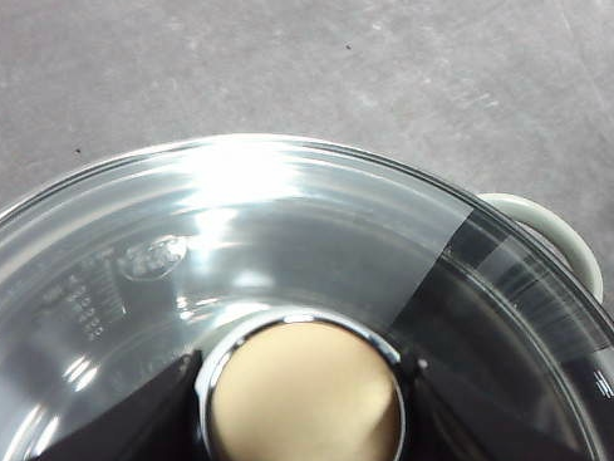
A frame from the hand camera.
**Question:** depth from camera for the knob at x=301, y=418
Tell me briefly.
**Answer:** About 0.101 metres from the camera.

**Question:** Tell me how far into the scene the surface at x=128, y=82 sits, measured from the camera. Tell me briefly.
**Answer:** Depth: 0.418 metres.

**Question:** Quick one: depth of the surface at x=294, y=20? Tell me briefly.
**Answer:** 0.477 metres.

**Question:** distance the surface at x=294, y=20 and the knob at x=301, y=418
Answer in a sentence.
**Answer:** I'd say 0.429 metres.

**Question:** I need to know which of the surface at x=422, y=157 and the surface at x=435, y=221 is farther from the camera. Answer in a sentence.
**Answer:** The surface at x=422, y=157 is farther.

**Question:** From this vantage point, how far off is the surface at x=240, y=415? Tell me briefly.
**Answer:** Around 0.101 metres.

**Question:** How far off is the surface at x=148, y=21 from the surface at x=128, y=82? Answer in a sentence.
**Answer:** It's about 0.068 metres.

